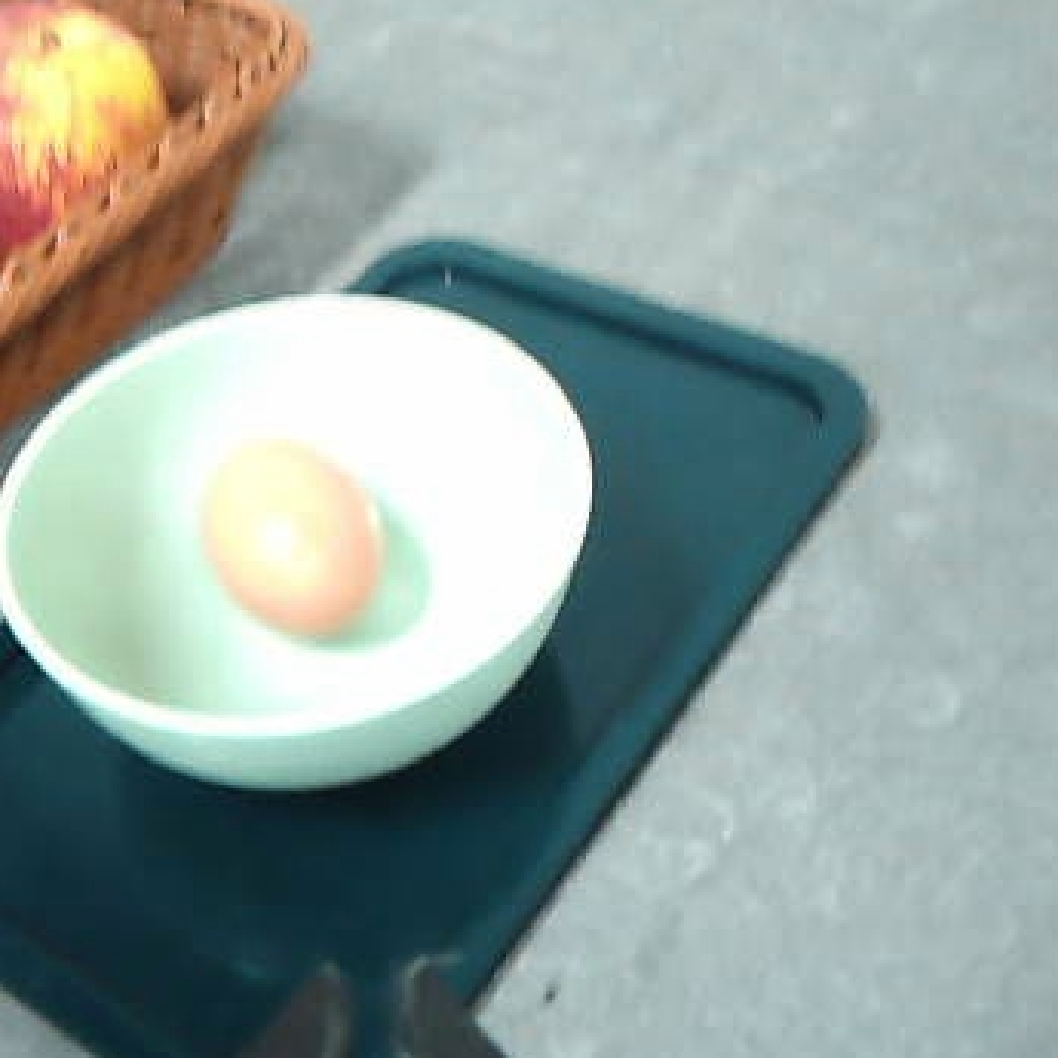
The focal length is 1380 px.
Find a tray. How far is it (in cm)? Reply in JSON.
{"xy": [151, 906], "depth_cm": 31.6}
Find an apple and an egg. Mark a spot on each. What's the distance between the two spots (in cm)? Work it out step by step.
Apple: pixel (50, 93), depth ≈ 39.7 cm
Egg: pixel (289, 522), depth ≈ 33.2 cm
Difference in the image plane ≈ 14.8 cm
Depth difference = 39.7 - 33.2 = 6.5 cm
Total distance = √(difference in the image plane² + depth difference²) = √(14.8² + 6.5²) = 16.2 cm
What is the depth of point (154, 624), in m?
0.339
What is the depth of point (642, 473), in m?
0.380
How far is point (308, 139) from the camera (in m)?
0.502
